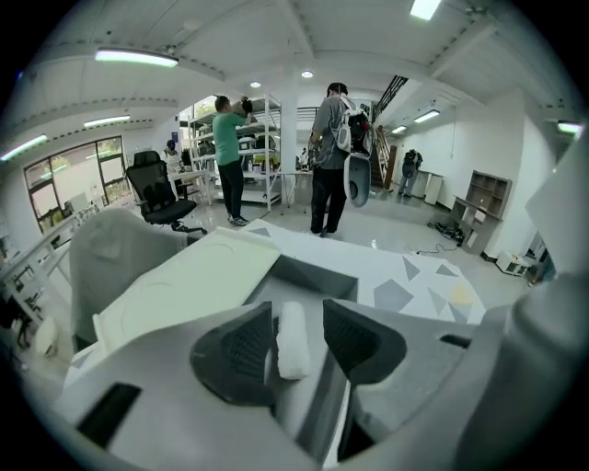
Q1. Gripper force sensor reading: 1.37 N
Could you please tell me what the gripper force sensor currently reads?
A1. 1.37 N

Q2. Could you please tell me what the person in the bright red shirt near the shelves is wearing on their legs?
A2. The shirt is green; the trousers are dark.

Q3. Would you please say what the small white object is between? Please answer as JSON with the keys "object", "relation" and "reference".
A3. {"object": "small white object", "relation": "between", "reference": "the two black gripper fingers"}

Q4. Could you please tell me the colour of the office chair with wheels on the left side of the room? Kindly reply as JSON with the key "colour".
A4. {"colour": "black"}

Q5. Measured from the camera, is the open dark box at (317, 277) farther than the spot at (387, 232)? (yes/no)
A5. no

